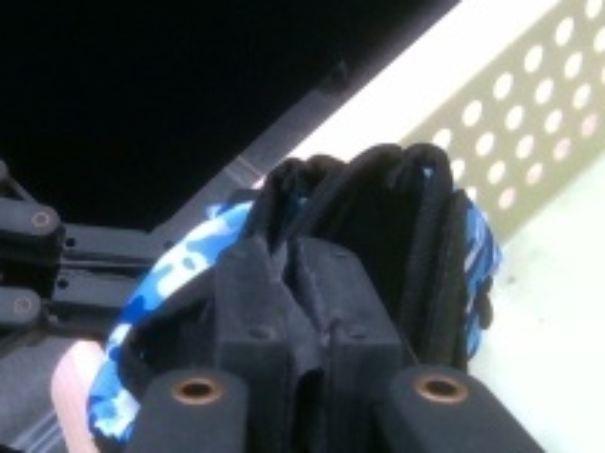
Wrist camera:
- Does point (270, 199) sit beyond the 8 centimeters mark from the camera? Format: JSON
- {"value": true}
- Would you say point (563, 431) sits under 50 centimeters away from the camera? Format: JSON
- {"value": true}
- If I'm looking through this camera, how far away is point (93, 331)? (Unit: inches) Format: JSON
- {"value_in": 6.5}
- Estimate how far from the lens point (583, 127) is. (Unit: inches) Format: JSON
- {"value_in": 10.5}
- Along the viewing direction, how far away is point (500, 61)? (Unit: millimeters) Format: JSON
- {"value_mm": 227}
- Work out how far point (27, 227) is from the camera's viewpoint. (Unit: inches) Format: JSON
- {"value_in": 6.5}
